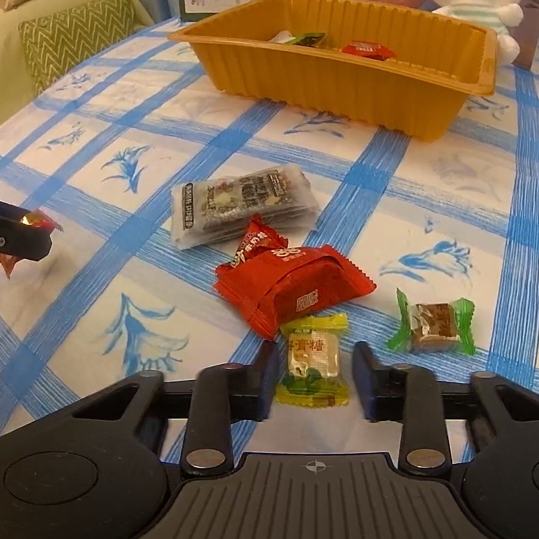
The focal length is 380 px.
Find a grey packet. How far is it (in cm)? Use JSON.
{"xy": [241, 207], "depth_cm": 20.5}
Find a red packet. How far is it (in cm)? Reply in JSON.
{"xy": [296, 290], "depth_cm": 16.9}
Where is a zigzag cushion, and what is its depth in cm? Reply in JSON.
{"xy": [76, 34], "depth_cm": 84.6}
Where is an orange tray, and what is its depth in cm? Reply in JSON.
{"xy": [342, 59], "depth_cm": 22.8}
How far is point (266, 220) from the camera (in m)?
0.211
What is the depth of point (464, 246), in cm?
21.5
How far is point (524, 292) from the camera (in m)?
0.193
